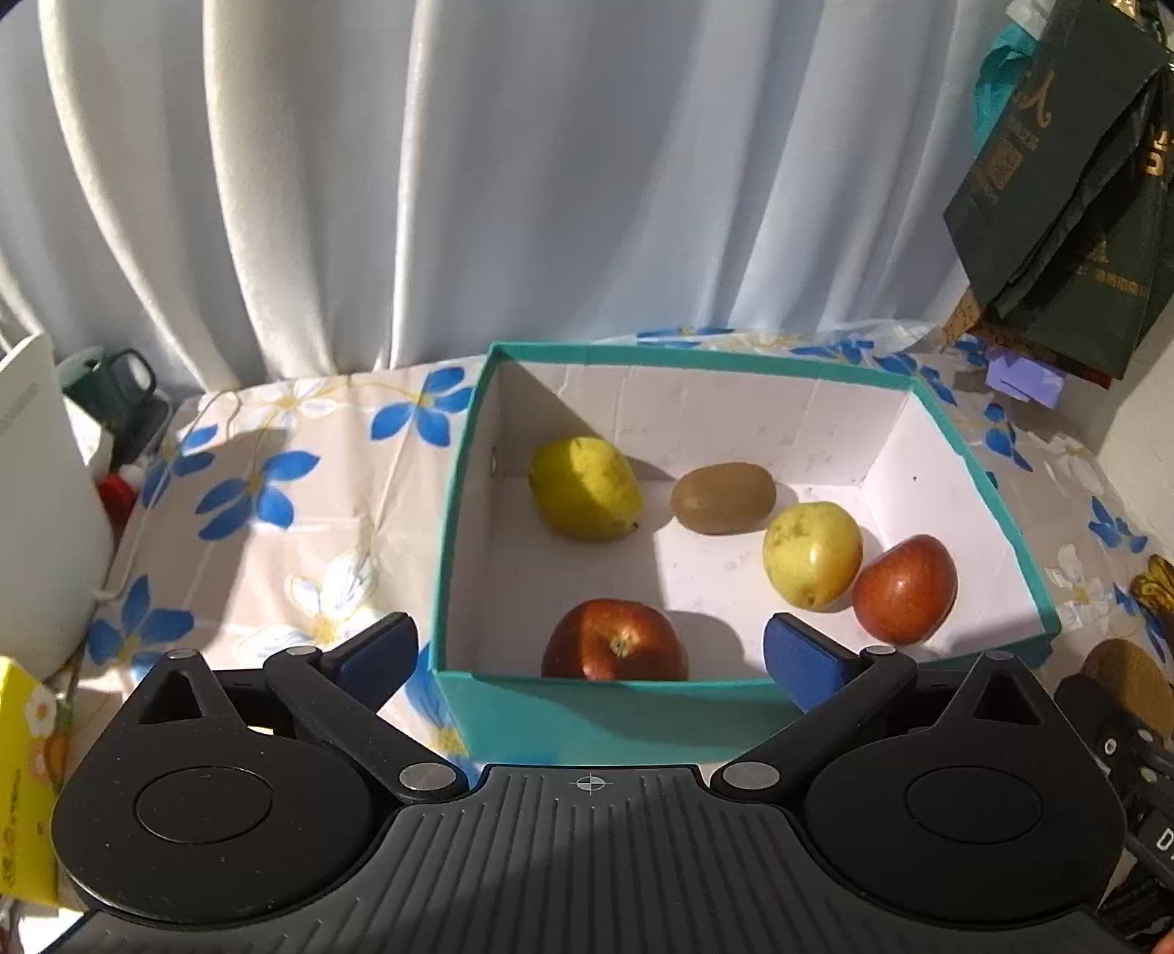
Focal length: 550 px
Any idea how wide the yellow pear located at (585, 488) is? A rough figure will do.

60 millimetres

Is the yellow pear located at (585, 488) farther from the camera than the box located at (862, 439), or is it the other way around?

the box

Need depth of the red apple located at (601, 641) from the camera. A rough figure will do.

238 millimetres

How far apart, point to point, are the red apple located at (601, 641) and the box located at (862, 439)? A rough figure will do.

256 millimetres

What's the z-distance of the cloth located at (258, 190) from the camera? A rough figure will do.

308 millimetres

